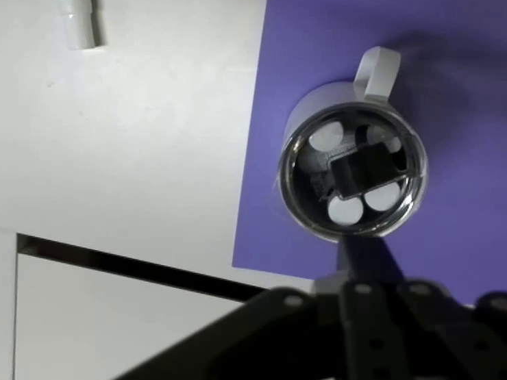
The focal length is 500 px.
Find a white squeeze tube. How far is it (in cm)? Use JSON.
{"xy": [74, 23], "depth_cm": 34.6}
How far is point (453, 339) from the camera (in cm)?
10.0
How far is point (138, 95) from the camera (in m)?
0.380
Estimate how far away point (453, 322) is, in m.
0.107
